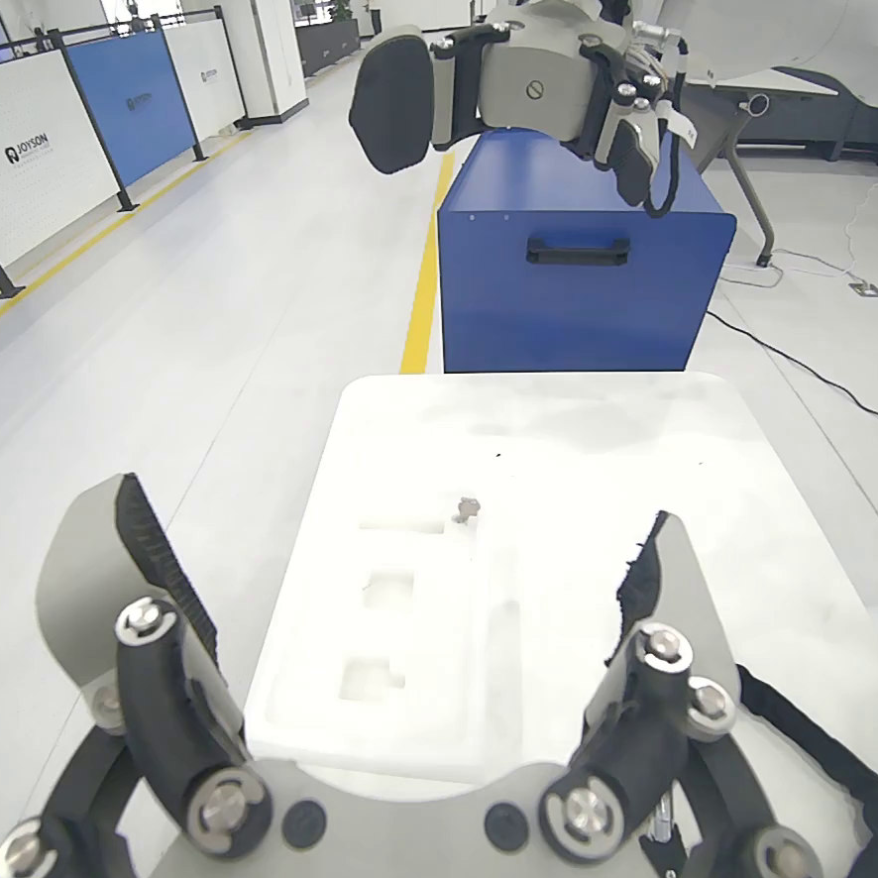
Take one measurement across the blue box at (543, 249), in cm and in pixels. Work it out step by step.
True span ~ 40.2 cm
Edges: (440, 251), (729, 248)
Apparent span = sqrt((729 - 440)**2 + (251 - 248)**2) = 289 px
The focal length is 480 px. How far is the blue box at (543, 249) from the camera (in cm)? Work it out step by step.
Distance from the camera = focal length * true span / apparent span = 480 * 40.2 / 289 = 66.8 cm
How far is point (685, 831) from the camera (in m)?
0.34
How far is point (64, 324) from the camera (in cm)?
235.4
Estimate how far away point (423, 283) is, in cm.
229.2
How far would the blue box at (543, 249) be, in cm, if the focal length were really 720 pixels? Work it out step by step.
Distance from the camera = focal length * true span / apparent span = 720 * 40.2 / 289 = 100.2 cm
